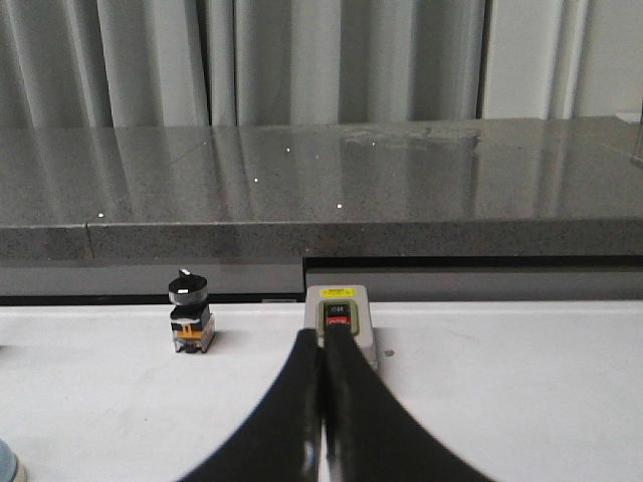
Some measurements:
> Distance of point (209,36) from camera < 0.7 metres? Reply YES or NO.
NO.
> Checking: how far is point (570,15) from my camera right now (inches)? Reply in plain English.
Point (570,15) has a depth from the camera of 38.0 inches.
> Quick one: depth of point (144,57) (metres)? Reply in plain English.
The z-distance from the camera to point (144,57) is 1.079 metres.
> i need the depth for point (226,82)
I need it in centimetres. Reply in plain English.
Point (226,82) appears at a camera distance of 105.6 centimetres.
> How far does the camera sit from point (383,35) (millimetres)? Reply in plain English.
From the viewpoint of this photo, point (383,35) is 1059 millimetres away.
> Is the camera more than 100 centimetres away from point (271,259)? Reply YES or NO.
NO.
